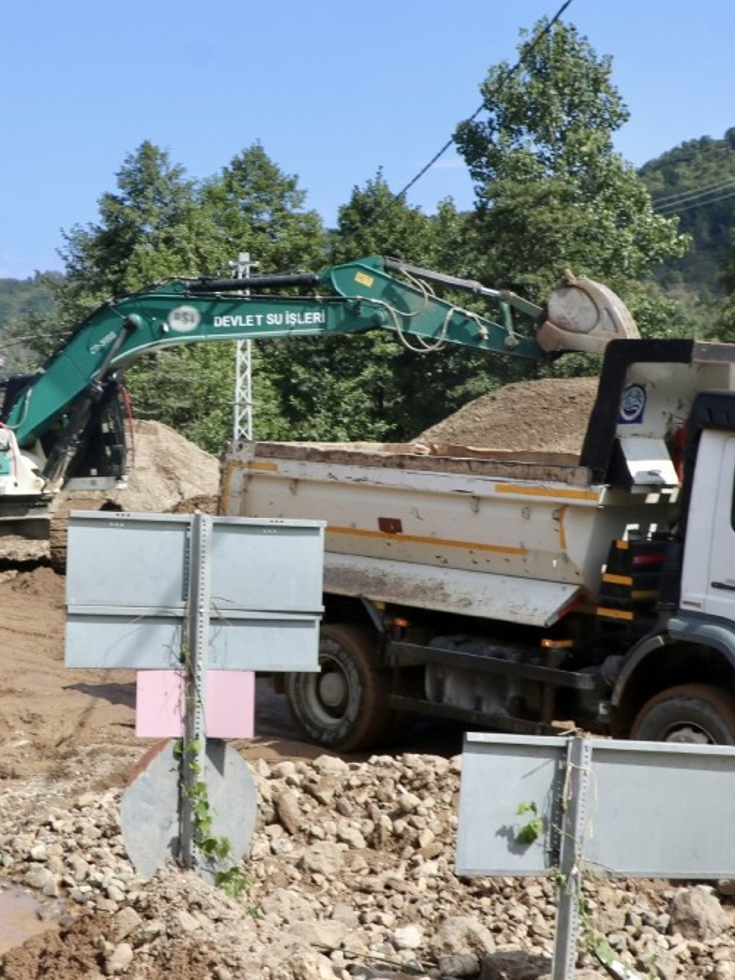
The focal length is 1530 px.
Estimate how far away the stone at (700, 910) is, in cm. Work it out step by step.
Edge pixels: (669, 915), (731, 915)
True size ≈ 26.6 cm
Size in the image = 731 − 669 = 62 px
Depth = focal length × true size ÷ size in the image = 1530 × 26.6 ÷ 62 = 656.4 cm
